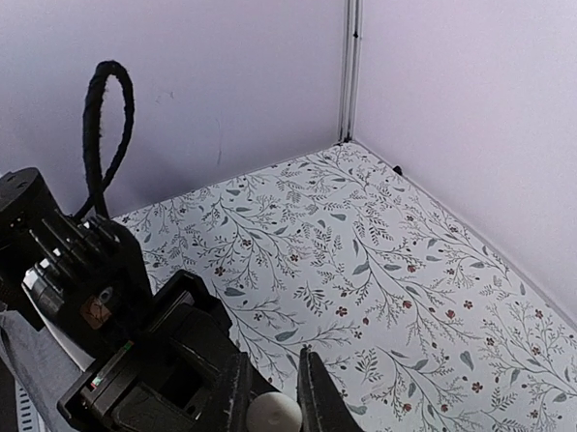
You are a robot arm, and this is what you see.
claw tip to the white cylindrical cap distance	2.6 cm
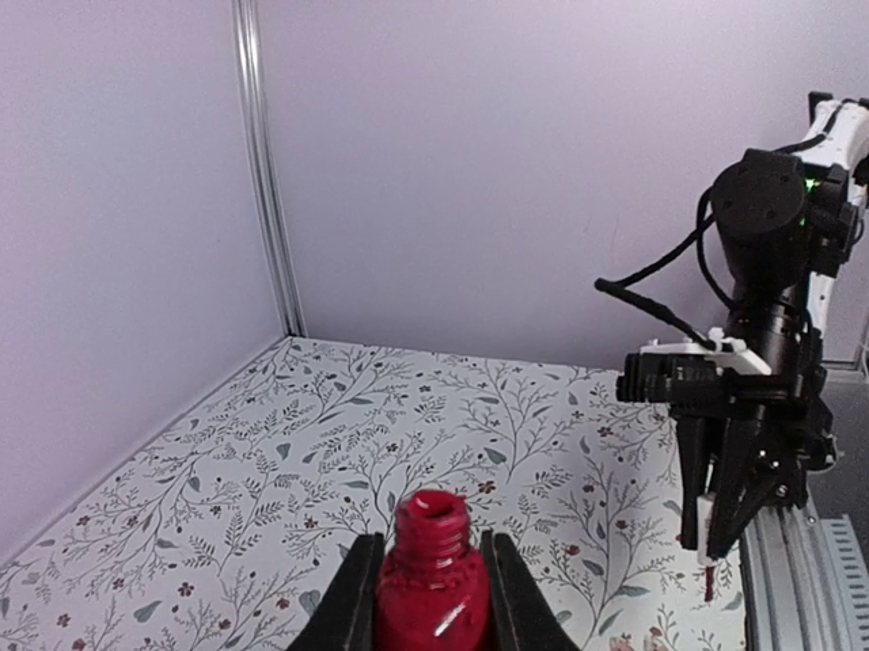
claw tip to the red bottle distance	2.9 cm
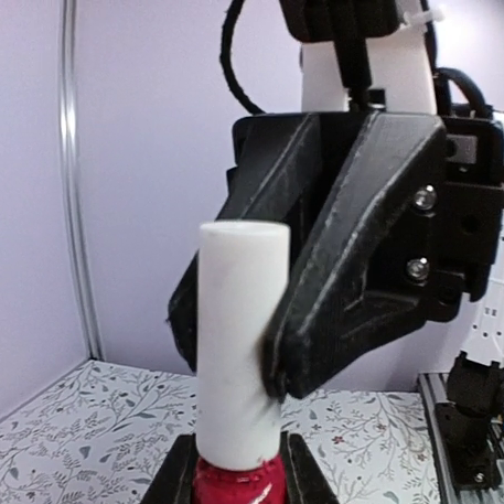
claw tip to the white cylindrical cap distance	6.4 cm
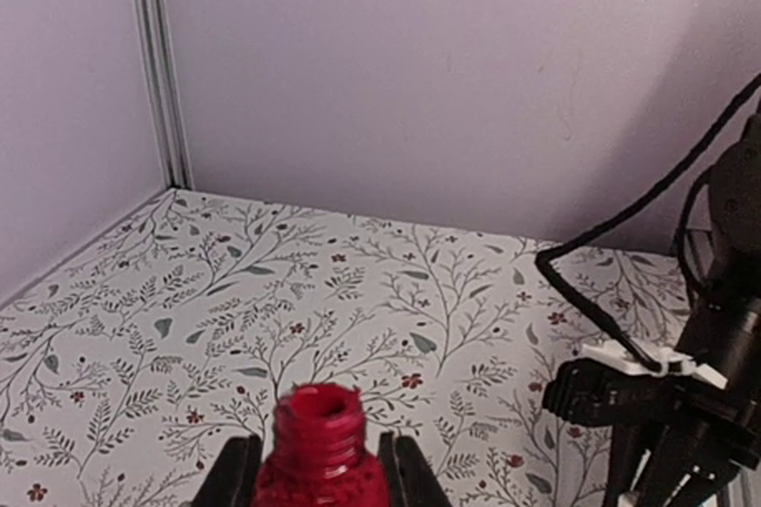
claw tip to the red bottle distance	3.1 cm
